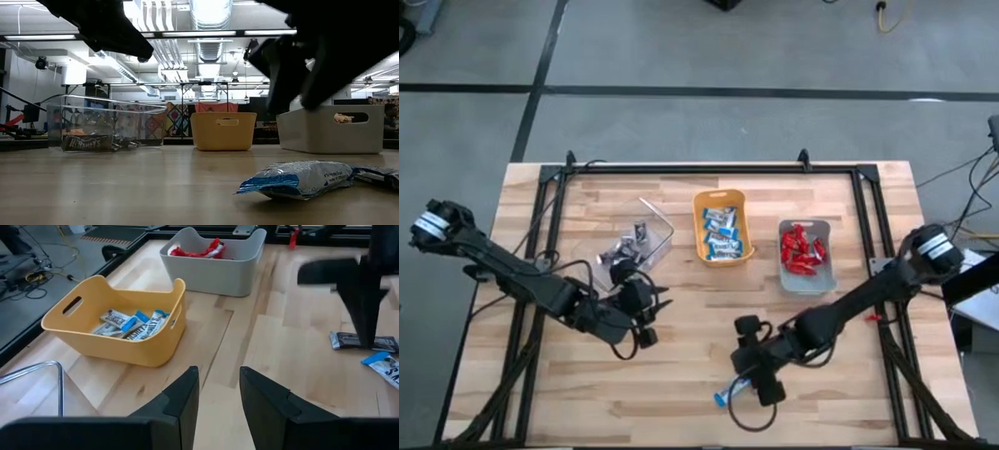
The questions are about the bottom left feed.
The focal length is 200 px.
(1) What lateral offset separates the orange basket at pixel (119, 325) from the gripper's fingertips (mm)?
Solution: Left 157 millimetres
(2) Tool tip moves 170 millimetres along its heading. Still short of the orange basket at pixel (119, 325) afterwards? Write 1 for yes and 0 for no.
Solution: 1
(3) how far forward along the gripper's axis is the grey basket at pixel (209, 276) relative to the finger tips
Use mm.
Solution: Approximately 308 millimetres
